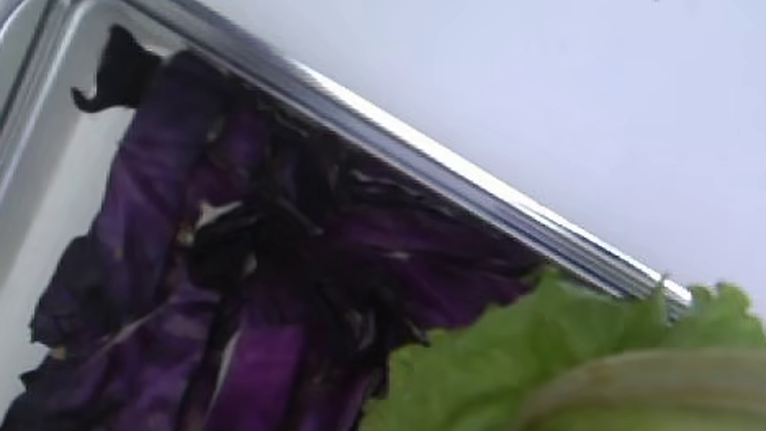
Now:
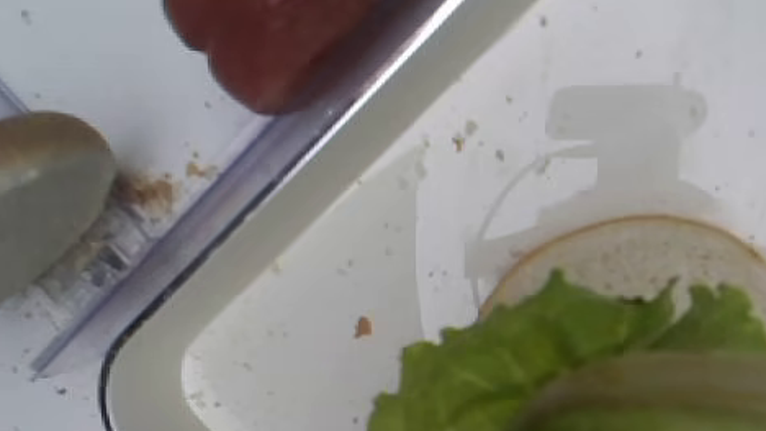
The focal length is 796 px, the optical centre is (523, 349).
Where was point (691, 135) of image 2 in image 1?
out of view
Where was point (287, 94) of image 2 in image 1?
out of view
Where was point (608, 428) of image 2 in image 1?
moved
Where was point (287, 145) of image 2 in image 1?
out of view
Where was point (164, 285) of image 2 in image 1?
out of view
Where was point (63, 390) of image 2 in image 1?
out of view
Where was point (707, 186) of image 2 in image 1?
out of view
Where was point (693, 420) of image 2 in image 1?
moved
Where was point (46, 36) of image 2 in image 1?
out of view
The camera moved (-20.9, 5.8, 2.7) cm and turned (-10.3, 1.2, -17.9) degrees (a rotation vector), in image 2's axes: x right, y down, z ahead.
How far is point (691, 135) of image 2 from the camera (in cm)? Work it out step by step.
Same point in image 1: out of view, so can't triangulate
Depth by eye ≈ 21.1 cm
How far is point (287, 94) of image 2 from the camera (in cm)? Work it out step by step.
Same point in image 1: out of view, so can't triangulate
Depth by eye ≈ 18.3 cm
